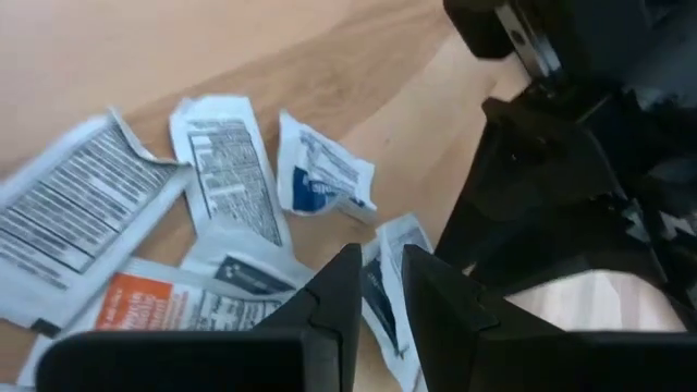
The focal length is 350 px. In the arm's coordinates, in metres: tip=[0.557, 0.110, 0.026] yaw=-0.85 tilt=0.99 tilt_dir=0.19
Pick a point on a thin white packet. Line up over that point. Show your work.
Thin white packet: at (214, 129)
Spot straight below the gripper: (337, 271)
Gap right in the picture ≈ -0.051 m
Gap up in the picture ≈ 0.039 m
Picture right, in the arm's axes = (cos(yaw), sin(yaw)) = (cos(-0.85), sin(-0.85)) = (0.660, -0.751)
Picture up, in the arm's axes = (-sin(yaw), cos(yaw)) = (0.751, 0.660)
Move = gap right · picture right + gap up · picture up = -0.051 · (0.660, -0.751) + 0.039 · (0.751, 0.660) = (-0.004, 0.064) m
Target = tip + move = (0.557, 0.110) + (-0.004, 0.064) = (0.553, 0.174) m
Distance to move = √((-0.004)² + 0.064²) = 0.064 m
Lined up already (within 0.02 m)? 0.064 ≥ 0.02, so no
